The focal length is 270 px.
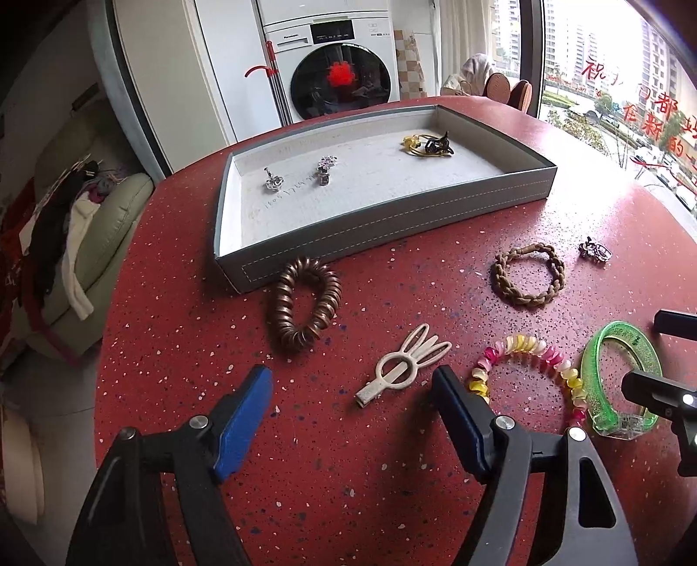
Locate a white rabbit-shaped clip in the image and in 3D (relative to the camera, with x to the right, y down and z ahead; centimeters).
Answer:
[403, 366], at (2.5, 3.3, 12.6)

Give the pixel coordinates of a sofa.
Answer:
[87, 244]

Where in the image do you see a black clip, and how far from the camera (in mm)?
(429, 146), 248 mm

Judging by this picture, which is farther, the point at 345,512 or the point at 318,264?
the point at 318,264

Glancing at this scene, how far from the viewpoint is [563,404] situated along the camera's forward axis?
0.326 feet

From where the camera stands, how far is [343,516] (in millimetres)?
90

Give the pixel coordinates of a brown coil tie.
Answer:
(283, 314)

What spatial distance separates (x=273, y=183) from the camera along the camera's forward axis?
247mm

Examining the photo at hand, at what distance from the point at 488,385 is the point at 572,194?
24.9cm

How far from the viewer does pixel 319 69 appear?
893mm

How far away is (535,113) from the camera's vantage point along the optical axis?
81.5cm

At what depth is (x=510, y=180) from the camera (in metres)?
0.17

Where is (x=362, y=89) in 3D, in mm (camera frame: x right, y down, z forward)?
(54, -1014, 1025)

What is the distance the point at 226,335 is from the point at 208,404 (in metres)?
0.04

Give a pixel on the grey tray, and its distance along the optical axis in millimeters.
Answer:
(392,227), 170 millimeters

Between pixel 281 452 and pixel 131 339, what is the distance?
16.7cm

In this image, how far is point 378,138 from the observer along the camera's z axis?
0.983 feet

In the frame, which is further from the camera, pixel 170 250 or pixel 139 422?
pixel 170 250

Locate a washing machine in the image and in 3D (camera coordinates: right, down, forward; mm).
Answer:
(340,79), at (-52, -1027, 954)

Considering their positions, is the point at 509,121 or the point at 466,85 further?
the point at 466,85

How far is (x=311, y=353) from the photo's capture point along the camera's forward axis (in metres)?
0.14

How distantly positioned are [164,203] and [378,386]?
399 mm

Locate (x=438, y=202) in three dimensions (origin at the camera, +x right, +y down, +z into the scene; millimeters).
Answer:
(58, -63, 164)
